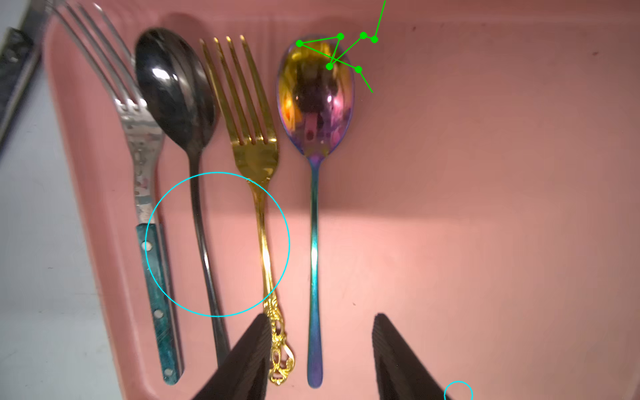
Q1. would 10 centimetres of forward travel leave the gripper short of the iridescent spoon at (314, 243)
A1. No

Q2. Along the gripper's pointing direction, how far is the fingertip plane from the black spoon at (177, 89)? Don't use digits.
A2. Six centimetres

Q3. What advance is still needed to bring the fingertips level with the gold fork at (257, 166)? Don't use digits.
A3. Six centimetres

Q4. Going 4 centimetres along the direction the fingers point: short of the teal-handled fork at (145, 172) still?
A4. Yes

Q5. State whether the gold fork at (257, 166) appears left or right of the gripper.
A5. Left

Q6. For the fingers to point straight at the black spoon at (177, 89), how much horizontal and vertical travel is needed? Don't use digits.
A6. Left by seven centimetres, up by eight centimetres

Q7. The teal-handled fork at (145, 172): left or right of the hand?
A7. Left

